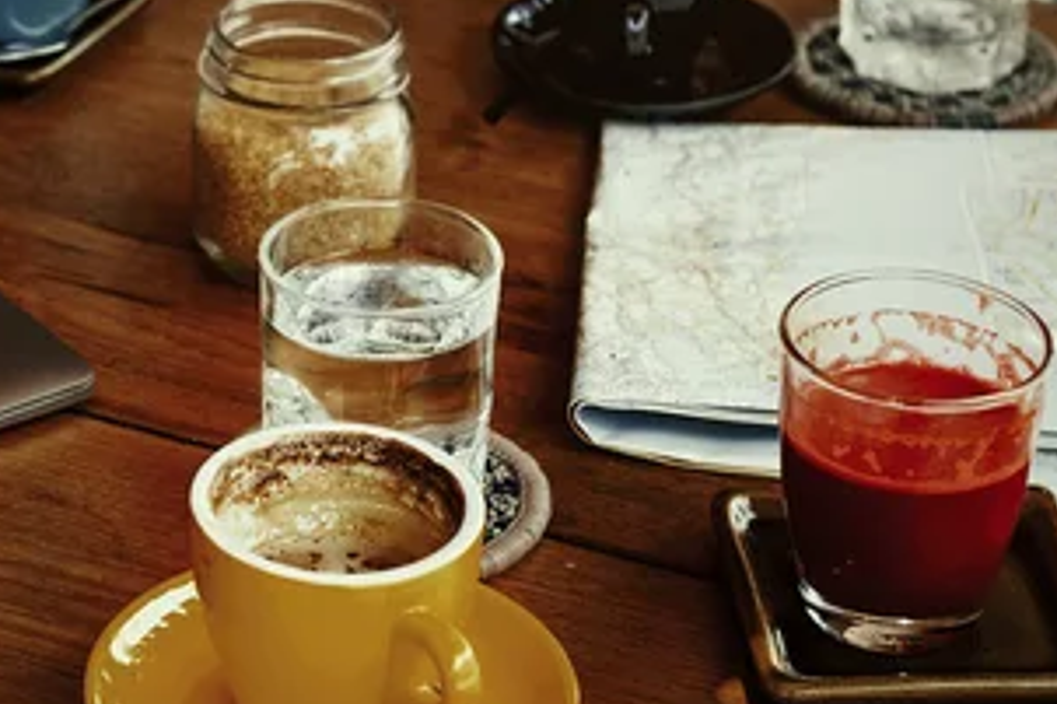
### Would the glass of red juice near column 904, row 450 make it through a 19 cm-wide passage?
yes

